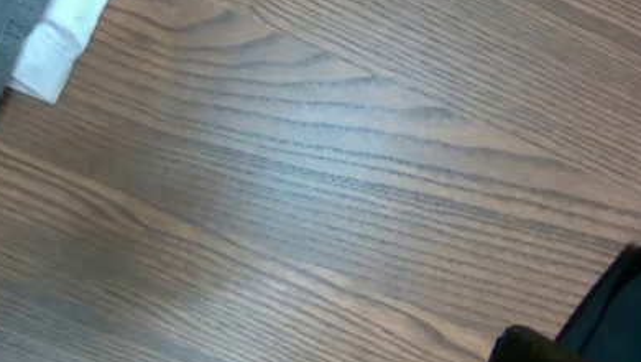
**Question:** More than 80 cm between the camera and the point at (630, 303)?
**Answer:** No

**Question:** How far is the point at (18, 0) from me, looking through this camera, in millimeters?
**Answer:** 242 mm

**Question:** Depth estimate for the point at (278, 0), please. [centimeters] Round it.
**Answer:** 31 cm

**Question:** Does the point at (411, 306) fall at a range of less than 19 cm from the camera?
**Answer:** No

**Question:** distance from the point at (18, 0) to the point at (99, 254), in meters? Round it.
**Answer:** 0.14 m

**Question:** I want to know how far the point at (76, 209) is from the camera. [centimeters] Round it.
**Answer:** 29 cm

